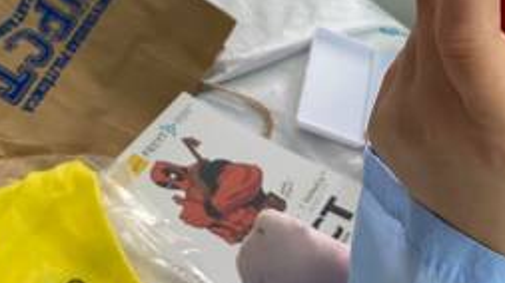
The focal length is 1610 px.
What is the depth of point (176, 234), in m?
1.14
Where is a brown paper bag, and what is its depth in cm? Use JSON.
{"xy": [38, 44], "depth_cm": 120.2}
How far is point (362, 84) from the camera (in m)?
1.25
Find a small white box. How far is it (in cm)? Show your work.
Pixel: (340, 86)
Edge pixels: (332, 138), (350, 38)
Apparent size = √((350 − 332)² + (138 − 38)²) = 102 px
Physical size ≈ 7.8 cm
Distance = focal length × physical size / apparent size = 1610 × 7.8 / 102 = 123.1 cm
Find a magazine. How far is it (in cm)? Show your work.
Pixel: (230, 196)
Edge pixels: (142, 134), (346, 242)
Apparent size = √((346 − 142)² + (242 − 134)²) = 231 px
Physical size ≈ 16.7 cm
Distance = focal length × physical size / apparent size = 1610 × 16.7 / 231 = 116.4 cm
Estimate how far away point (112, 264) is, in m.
1.10
